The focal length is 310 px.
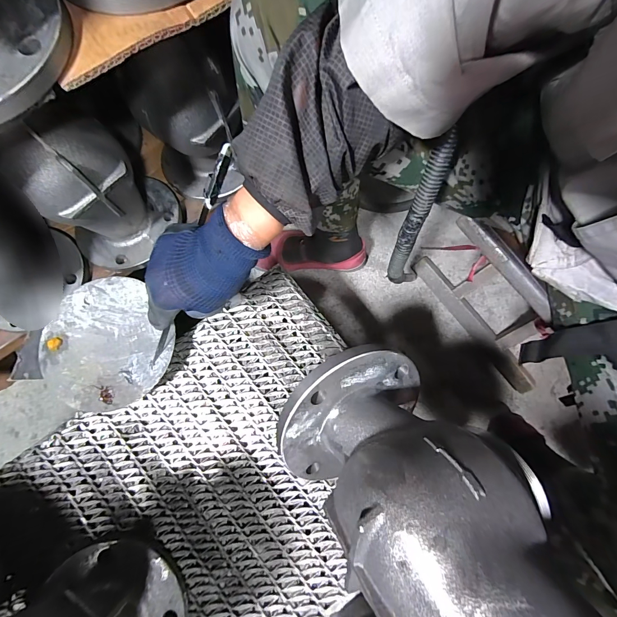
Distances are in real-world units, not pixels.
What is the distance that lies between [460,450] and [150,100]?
49.7 centimetres

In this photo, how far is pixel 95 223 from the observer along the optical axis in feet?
1.37

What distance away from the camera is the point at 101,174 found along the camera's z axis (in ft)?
1.21

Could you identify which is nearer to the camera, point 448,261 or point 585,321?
point 585,321

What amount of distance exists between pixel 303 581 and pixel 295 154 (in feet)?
1.54

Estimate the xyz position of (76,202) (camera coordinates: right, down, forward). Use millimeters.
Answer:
(-273, -124, 370)

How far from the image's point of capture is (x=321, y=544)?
1.291 feet

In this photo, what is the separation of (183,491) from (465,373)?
20.92 inches

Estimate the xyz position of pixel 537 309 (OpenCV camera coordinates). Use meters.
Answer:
(0.311, 0.001, 0.428)

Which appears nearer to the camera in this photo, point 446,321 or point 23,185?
point 23,185

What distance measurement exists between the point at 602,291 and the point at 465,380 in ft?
1.23

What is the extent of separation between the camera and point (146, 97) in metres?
0.39

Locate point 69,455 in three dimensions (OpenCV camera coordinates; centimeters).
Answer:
(-30.8, 19.0, 40.5)

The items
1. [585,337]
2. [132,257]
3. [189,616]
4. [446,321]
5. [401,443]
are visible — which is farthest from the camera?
[446,321]

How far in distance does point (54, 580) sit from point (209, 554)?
171 mm

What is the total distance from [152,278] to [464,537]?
308 mm

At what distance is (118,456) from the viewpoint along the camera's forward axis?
1.338 feet

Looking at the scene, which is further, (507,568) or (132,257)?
(132,257)

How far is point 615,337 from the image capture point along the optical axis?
0.30 meters

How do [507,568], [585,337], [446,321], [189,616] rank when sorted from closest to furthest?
[507,568], [585,337], [189,616], [446,321]

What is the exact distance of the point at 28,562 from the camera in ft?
1.26

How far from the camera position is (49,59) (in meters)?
0.25

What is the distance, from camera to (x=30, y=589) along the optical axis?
1.229ft
